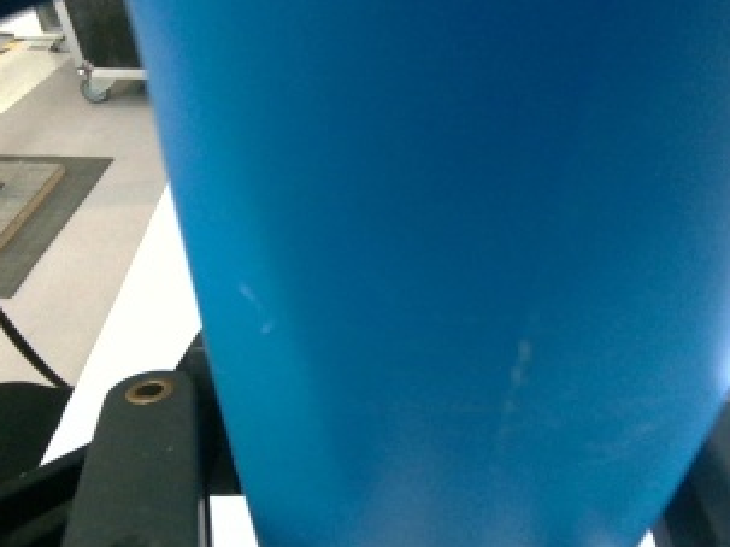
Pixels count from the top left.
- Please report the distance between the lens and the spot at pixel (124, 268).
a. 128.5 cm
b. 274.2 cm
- a
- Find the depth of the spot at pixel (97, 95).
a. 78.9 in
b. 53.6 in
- a
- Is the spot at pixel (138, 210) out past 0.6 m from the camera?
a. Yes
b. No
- a
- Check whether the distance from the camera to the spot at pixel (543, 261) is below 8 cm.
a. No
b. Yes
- b
